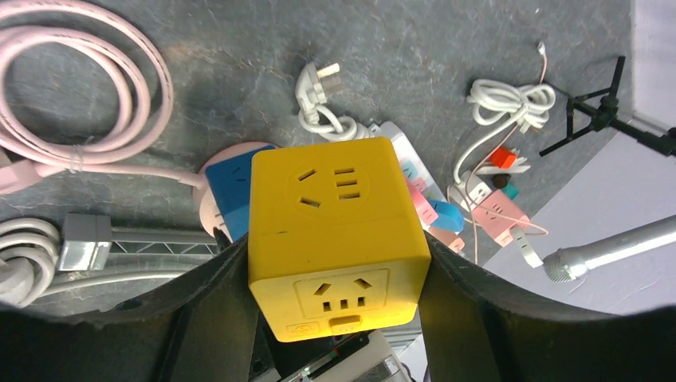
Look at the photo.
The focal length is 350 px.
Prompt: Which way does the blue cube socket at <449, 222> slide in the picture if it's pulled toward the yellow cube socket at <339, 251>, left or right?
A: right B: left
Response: B

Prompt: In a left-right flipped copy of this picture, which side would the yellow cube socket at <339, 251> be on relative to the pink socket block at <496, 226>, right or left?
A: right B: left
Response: A

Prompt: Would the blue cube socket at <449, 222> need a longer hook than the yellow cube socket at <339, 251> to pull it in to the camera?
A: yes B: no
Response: A

